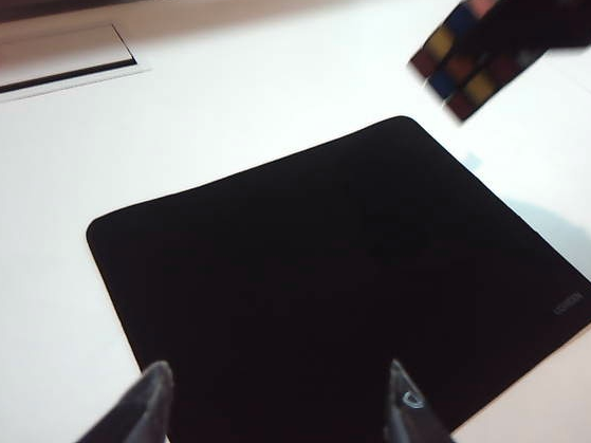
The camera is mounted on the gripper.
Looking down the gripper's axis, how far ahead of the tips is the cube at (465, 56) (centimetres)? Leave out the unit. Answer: 25.4
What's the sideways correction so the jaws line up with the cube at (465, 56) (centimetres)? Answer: 9.9 to the right
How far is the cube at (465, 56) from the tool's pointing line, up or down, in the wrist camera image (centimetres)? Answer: 0.3 up
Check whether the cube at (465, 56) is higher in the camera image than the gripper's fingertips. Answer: yes
